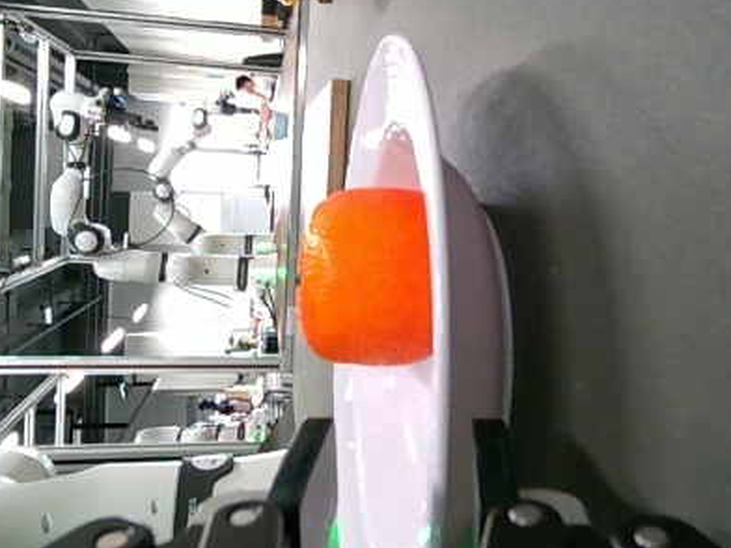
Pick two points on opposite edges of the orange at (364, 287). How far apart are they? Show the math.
Physical size ≈ 5.8 cm
Edge pixels: (364, 189), (364, 364)
Size in the image = 364 - 189 = 175 px
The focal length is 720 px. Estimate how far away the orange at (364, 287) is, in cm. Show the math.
Depth = focal length × physical size / size in the image = 720 × 5.8 / 175 = 23.9 cm
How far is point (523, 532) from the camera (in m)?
0.113
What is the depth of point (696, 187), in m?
0.129
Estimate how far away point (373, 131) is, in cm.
29.4
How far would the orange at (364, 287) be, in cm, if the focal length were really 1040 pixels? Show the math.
Depth = focal length × physical size / size in the image = 1040 × 5.8 / 175 = 34.5 cm
